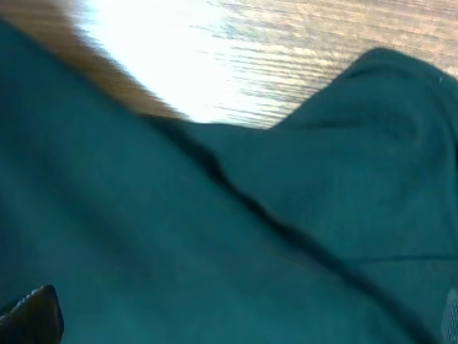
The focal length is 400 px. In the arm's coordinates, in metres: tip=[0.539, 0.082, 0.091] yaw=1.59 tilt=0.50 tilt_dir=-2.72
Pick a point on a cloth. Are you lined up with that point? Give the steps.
Cloth: pixel (253, 254)
Where the gripper would land: (304, 239)
Offset right in the picture ≈ -0.025 m
Offset up in the picture ≈ -0.009 m
Picture right, in the arm's axes = (cos(yaw), sin(yaw)) = (cos(1.59), sin(1.59)) = (-0.019, 1.000)
Picture up, in the arm's axes = (-sin(yaw), cos(yaw)) = (-1.000, -0.019)
Move = offset right × picture right + offset up × picture up = -0.025 × (-0.019, 1.000) + (-0.009) × (-1.000, -0.019) = (0.009, -0.025) m
Target = tip + move = (0.539, 0.082) + (0.009, -0.025) = (0.548, 0.057) m
Distance to move = √(0.009² + (-0.025)²) = 0.027 m
Lined up (within 0.02 m)? 0.027 ≥ 0.02, so no
